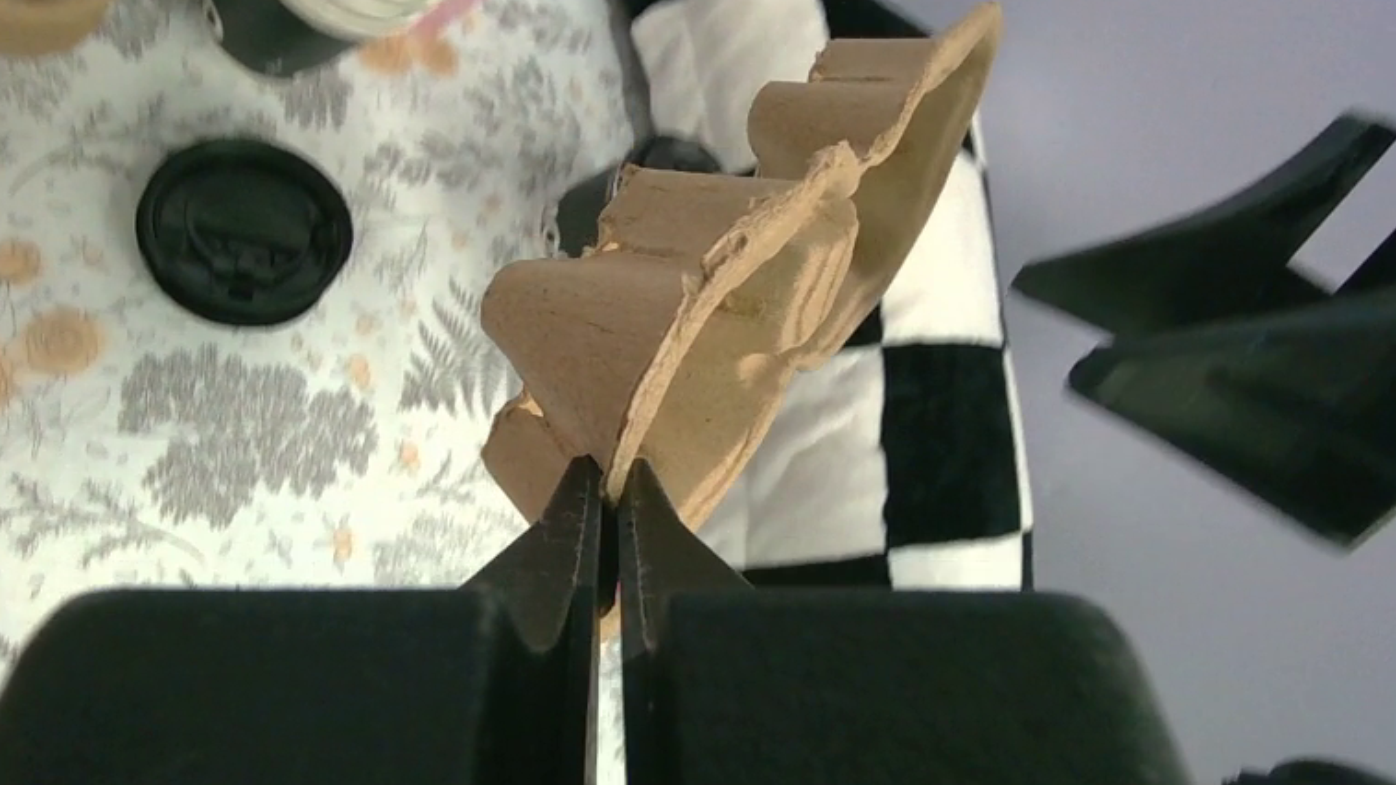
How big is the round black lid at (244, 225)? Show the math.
True span ≈ 9.1 cm
Endpoints: (200, 314), (283, 149)
Apparent span = √((283 - 200)² + (314 - 149)²) = 185 px
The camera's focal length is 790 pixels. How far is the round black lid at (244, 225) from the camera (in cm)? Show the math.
Distance from the camera = focal length × true span / apparent span = 790 × 9.1 / 185 = 38.9 cm
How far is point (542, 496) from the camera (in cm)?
15.7
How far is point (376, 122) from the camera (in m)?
0.48
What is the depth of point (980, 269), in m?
0.62
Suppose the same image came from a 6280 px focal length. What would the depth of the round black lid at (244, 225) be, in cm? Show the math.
Distance from the camera = focal length × true span / apparent span = 6280 × 9.1 / 185 = 308.9 cm
